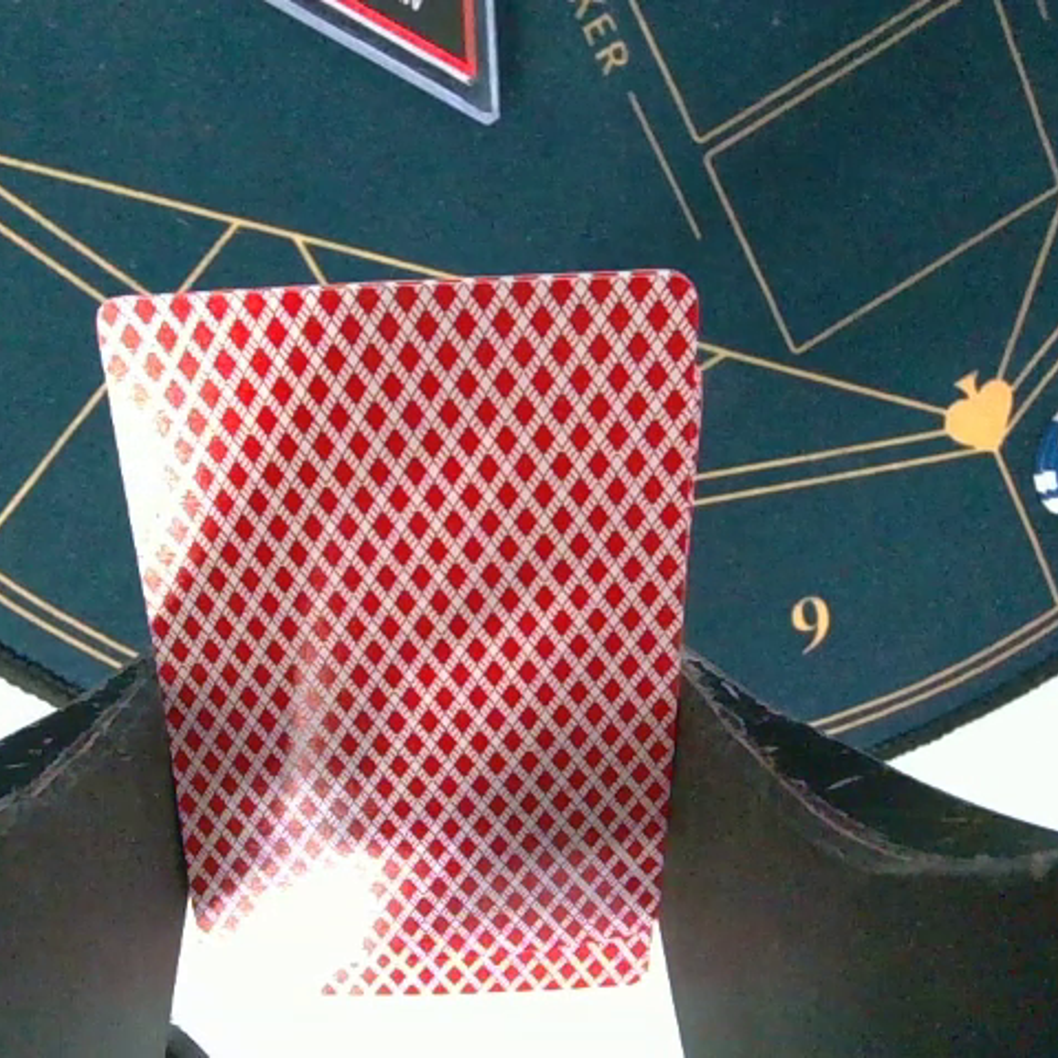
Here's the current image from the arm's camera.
> Would a ruler show the red-backed card as wider than 2 inches? Answer yes or no.
Yes.
> the depth at the red-backed card? Roughly is fine. Answer in a sentence.
The picture puts the red-backed card at a depth of 4 inches.
